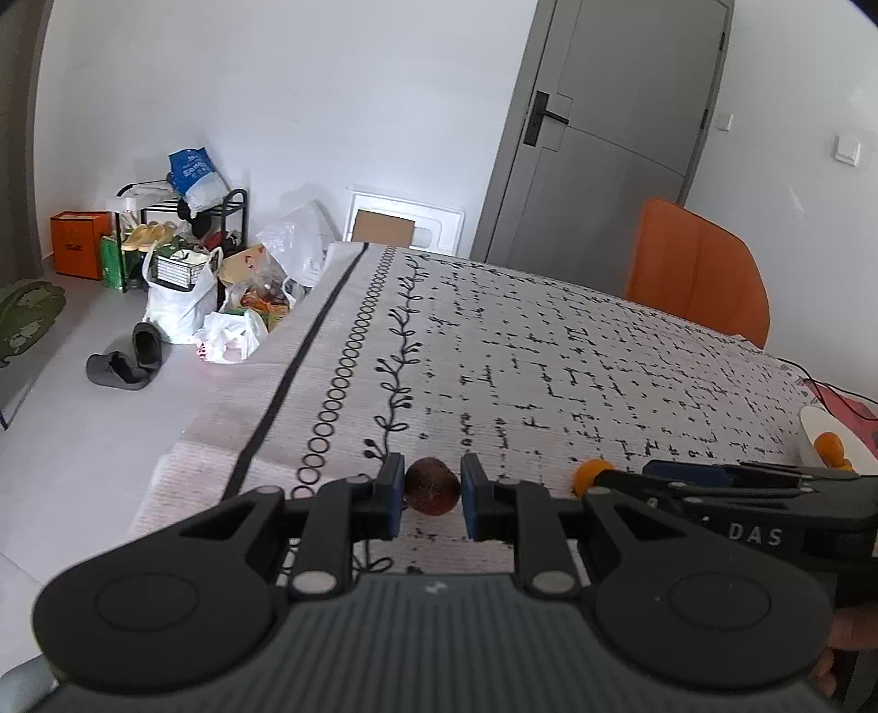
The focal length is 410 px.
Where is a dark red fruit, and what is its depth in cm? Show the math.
Position in the image: (431, 486)
Opposite edges: (432, 458), (432, 515)
Apparent size = 515 - 458 = 57 px
True size ≈ 2.1 cm
Depth = focal length × true size / apparent size = 410 × 2.1 / 57 = 15.1 cm
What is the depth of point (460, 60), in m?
1.25
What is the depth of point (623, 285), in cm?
176.8
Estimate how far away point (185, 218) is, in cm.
140.1
